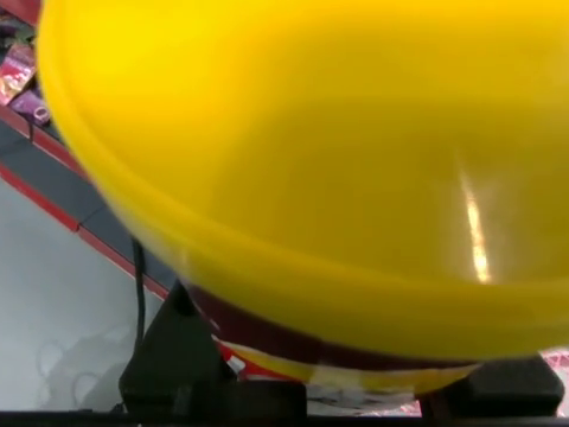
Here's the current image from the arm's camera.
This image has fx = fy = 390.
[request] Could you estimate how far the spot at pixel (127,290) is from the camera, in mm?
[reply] 1227 mm
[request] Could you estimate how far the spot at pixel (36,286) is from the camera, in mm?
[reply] 1220 mm
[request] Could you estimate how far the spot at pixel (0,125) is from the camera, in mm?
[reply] 1354 mm
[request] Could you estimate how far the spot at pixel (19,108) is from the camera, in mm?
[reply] 901 mm
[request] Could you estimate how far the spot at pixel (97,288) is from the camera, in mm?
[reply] 1224 mm
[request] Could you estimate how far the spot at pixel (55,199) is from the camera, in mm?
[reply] 1229 mm
